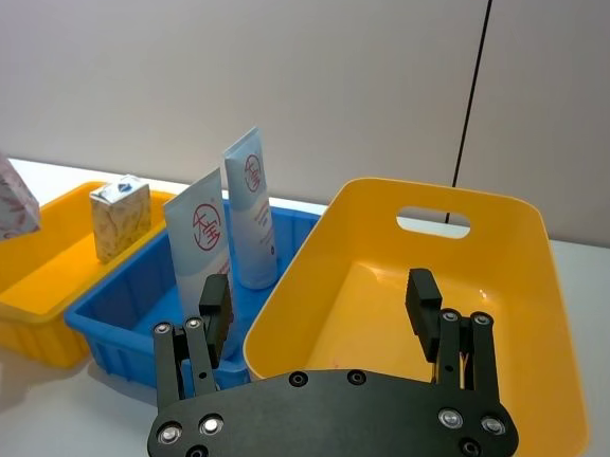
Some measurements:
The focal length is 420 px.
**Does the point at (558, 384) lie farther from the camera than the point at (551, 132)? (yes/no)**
no

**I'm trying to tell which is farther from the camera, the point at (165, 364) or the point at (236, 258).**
Probably the point at (236, 258).

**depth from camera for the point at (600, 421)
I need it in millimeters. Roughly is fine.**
Approximately 340 millimeters.

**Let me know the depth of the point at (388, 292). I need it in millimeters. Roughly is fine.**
The camera is 468 millimeters from the point at (388, 292).

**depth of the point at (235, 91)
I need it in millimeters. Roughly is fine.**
The camera is 612 millimeters from the point at (235, 91).

